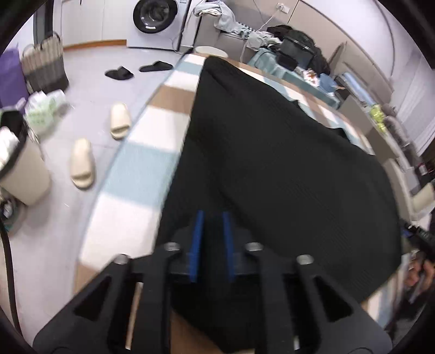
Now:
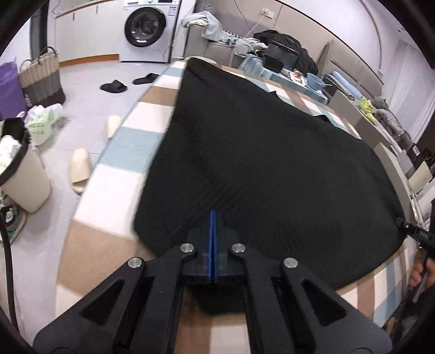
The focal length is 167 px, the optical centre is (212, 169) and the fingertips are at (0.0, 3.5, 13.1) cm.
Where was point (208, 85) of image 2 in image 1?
[228, 91]
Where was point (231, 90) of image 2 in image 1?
[250, 96]
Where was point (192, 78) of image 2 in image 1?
[211, 81]
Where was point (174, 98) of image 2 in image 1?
[189, 102]
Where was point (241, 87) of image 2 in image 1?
[260, 93]
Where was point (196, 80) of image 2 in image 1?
[216, 83]
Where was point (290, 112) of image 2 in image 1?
[309, 123]
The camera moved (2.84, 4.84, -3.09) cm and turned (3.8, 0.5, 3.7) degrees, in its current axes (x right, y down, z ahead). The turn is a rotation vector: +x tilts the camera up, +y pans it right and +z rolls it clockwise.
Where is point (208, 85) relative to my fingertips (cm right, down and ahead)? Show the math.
In image 1: (228, 91)
Lens distortion: too large to triangulate
Estimated depth: about 26.7 cm
Right of the camera: about -0.7 cm
Down from the camera: about -14.7 cm
Offset = (right, down, depth) - fingertips = (-0.7, -14.7, 26.7) - (0.0, 3.5, 13.1) = (-0.7, -18.2, 13.6) cm
If I closed now, would that point be between the fingertips? no
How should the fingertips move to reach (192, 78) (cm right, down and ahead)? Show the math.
In image 1: (211, 81)
Lens distortion: too large to triangulate
Estimated depth: about 27.1 cm
Right of the camera: about -3.7 cm
Down from the camera: about -16.7 cm
Offset = (right, down, depth) - fingertips = (-3.7, -16.7, 27.1) - (0.0, 3.5, 13.1) = (-3.7, -20.2, 14.0) cm
If I closed now, would that point be between the fingertips? no
